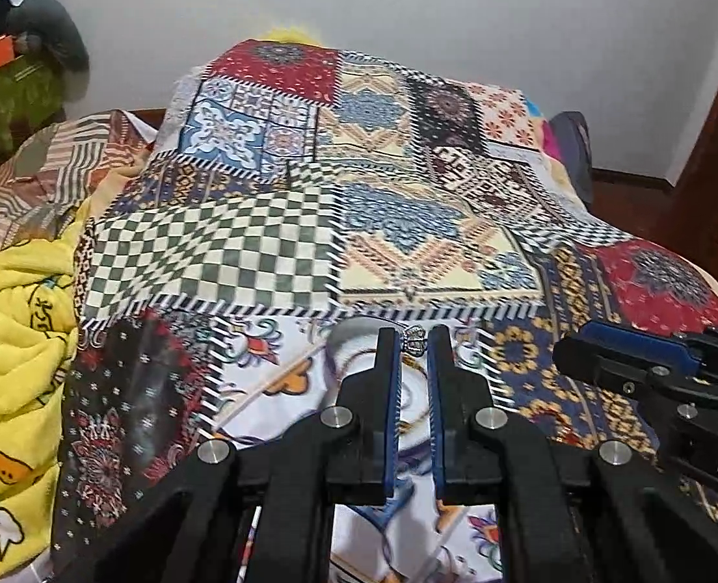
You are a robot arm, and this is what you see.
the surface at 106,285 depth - 31 centimetres
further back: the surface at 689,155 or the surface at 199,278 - the surface at 689,155
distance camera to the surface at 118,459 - 23 centimetres
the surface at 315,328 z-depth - 29 centimetres
